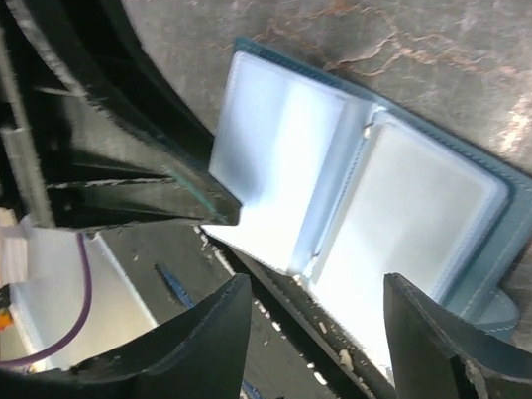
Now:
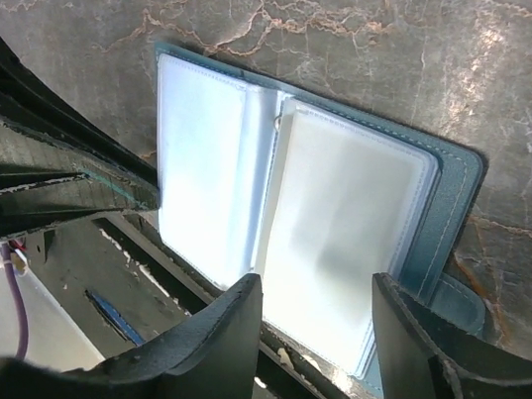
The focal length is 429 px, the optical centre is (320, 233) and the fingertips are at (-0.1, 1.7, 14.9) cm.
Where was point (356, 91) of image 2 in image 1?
[476, 127]
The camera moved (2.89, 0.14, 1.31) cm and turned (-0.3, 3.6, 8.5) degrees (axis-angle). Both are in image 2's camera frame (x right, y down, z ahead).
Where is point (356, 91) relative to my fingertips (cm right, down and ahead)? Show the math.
In image 1: (476, 127)
Lens distortion: small
Corrected for the turn = (476, 127) rotated by (0.3, -3.6, -8.5) degrees = (429, 107)
Shift in x = 429 - 356 = 73 px
Pixels from centre = 429 - 320 = 109 px
Depth = (focal length * move right - pixels from centre * move ahead) / shift = (429 * 2.89 - 109 * 1.31) / 73 = (1239.81 - 142.79) / 73 = 1097.02 / 73 = 15.0 cm
Right of the camera = (x - centre x) * depth / focal length = (356 - 320) * 15.0 / 429 = 1.3 cm
Down from the camera = (y - centre y) * depth / focal length = (91 - 233) * 15.0 / 429 = -5.0 cm
Offset = (right, down, depth) - fingertips = (1.3, -5.0, 15.0) - (-0.1, 1.7, 14.9) = (1.4, -6.7, 0.1) cm
Is that point where the fingertips would close? no
